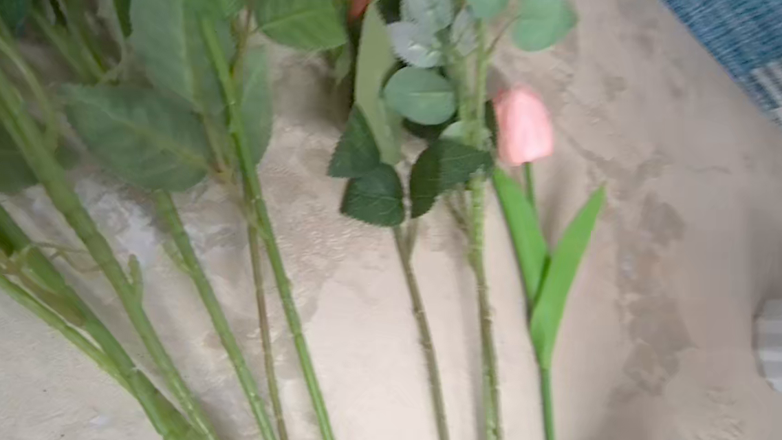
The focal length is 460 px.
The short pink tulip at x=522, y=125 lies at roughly 26.2cm from the camera.
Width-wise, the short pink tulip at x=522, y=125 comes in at 3.0cm.
